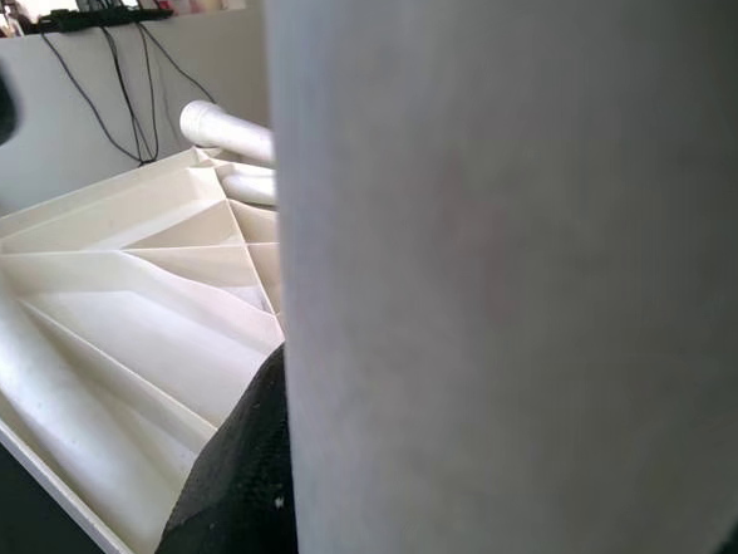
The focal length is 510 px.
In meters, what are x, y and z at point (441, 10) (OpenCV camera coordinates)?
(0.009, -0.034, 0.065)

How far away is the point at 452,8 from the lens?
0.064m

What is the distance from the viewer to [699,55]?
0.157ft

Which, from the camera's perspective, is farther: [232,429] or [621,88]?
[232,429]

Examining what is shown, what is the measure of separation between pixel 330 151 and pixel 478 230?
2.6cm

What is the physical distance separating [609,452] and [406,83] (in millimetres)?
50

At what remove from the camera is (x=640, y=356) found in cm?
5.1

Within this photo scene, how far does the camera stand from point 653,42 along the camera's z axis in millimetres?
50

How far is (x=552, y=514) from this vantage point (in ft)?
0.185

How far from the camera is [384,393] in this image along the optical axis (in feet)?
0.193

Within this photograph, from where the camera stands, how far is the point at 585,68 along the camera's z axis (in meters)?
0.052

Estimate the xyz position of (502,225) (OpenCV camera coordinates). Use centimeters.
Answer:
(1.4, -0.6, 5.5)

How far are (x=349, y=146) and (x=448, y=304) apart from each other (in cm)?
3.3

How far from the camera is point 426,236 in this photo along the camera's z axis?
5.9 centimetres

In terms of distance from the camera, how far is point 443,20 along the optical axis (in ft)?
0.211

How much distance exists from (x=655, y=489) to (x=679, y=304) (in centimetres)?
2.2

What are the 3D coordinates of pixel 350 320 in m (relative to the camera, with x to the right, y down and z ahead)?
(-0.002, 0.005, 0.060)

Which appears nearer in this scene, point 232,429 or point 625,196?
point 625,196

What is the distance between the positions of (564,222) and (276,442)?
0.146ft

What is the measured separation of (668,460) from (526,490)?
1.5 centimetres
